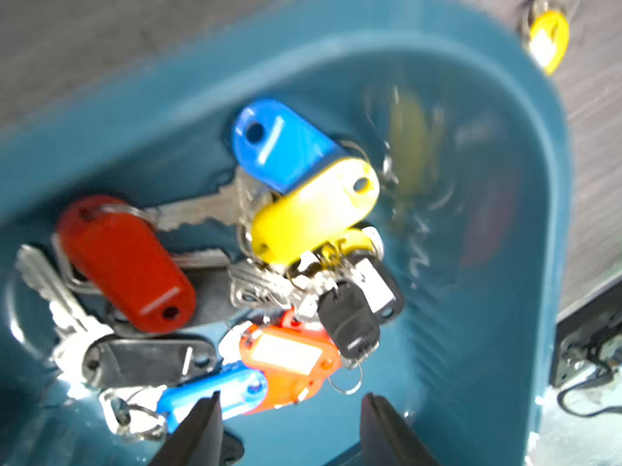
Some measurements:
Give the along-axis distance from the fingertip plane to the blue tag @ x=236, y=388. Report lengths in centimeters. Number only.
2.9
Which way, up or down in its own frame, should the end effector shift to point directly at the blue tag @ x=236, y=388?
down
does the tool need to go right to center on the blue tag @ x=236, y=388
No.
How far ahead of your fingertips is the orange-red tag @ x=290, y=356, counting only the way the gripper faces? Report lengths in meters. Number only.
0.036
